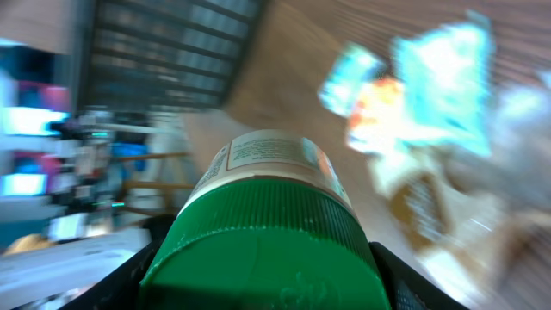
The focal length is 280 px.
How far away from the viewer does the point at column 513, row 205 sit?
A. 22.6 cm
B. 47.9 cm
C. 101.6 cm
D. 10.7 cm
A
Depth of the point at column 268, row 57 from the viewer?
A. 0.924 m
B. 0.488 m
B
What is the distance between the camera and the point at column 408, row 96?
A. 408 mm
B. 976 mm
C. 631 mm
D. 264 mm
D
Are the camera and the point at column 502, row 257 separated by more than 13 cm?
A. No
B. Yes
B
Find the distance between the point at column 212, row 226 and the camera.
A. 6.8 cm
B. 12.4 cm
A
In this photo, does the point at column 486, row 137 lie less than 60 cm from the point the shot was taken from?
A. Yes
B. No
A
